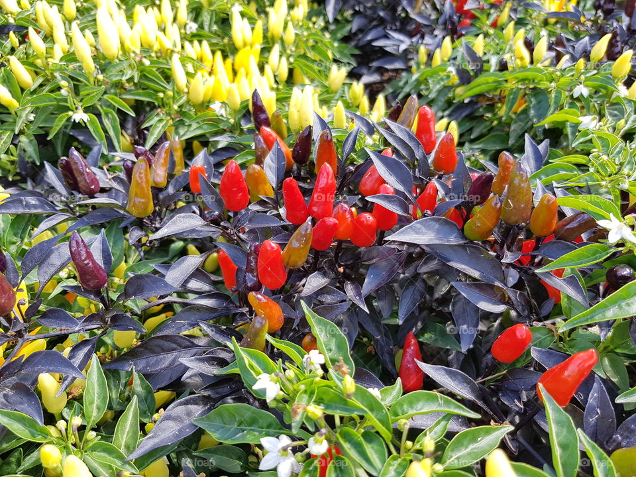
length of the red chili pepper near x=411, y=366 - 2.8 cm
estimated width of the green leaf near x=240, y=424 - 1.6 cm
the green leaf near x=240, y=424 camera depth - 29.1 cm
